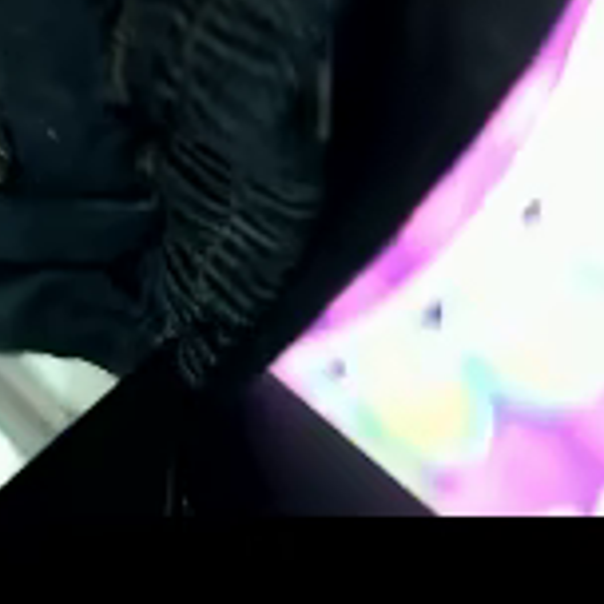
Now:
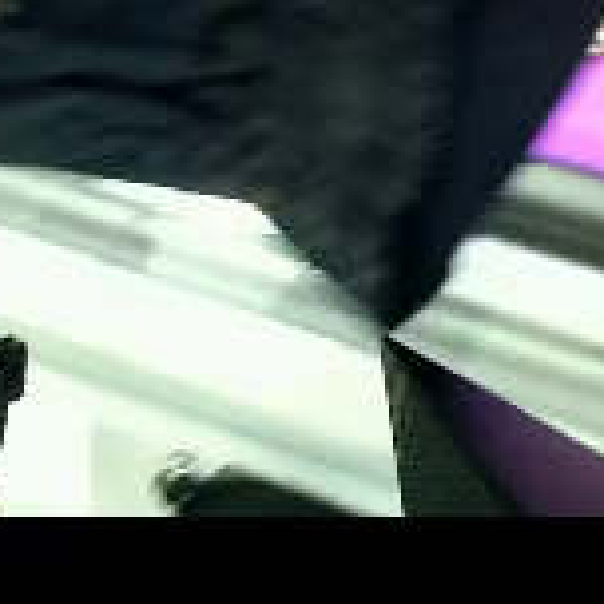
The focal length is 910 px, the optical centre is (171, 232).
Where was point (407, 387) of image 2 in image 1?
on the gripper
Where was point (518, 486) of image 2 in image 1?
on the gripper
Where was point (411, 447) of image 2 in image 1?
on the gripper
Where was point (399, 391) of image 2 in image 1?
on the gripper
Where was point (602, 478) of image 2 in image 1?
on the gripper
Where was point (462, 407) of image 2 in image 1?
on the gripper
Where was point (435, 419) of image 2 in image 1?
on the gripper
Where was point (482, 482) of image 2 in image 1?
on the gripper
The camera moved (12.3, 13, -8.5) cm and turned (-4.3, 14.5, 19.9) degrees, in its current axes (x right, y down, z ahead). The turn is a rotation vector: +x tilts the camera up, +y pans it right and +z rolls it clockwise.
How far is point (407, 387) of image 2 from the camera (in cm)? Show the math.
Same point in image 1: it moves with the camera, so can't triangulate
Depth ≈ 14.8 cm
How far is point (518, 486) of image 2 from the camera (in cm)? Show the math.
Same point in image 1: it moves with the camera, so can't triangulate
Depth ≈ 11.2 cm
